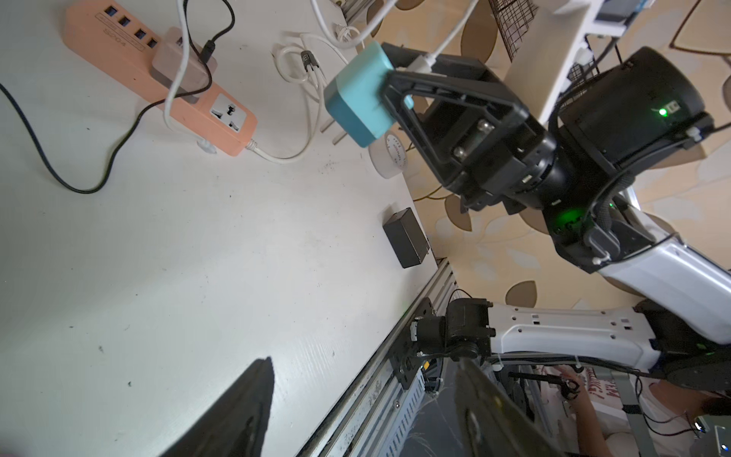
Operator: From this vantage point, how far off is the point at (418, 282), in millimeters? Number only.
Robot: 586
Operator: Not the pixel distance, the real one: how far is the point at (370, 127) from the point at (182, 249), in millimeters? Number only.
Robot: 211
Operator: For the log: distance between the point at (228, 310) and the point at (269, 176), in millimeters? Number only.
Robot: 168
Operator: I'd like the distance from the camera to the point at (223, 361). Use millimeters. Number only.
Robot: 246
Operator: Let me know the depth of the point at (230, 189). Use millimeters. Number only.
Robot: 299
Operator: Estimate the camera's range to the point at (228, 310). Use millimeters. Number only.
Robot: 262
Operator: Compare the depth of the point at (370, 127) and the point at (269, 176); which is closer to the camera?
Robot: point at (370, 127)
